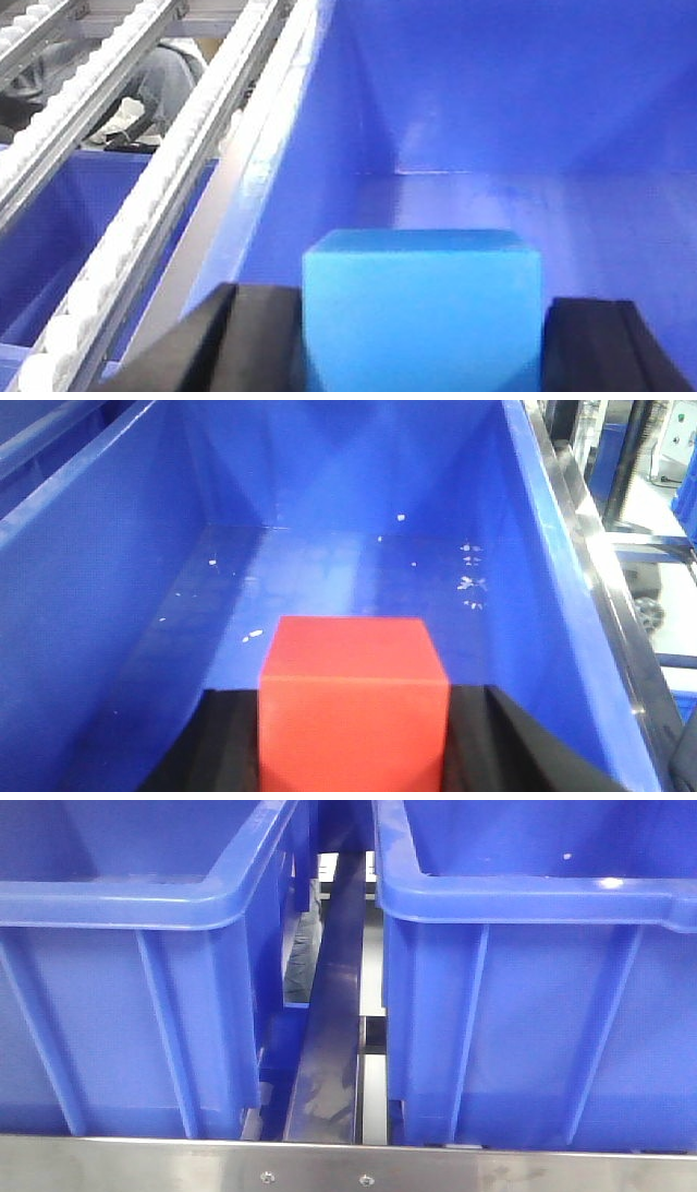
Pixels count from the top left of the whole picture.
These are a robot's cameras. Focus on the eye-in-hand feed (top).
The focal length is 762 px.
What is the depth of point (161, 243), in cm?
65.6
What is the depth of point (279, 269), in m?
0.380
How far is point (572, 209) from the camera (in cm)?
60.7
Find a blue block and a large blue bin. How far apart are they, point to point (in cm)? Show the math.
Blue block: at (417, 357), depth ~ 10.8 cm
Large blue bin: at (578, 102), depth ~ 61.1 cm
Offset in the image plane ~ 16.3 cm
Depth offset = 61.1 - 10.8 = 50.3 cm
Total distance = sqrt(offset in the image plane**2 + depth offset**2) = sqrt(16.3**2 + 50.3**2) = 52.9 cm
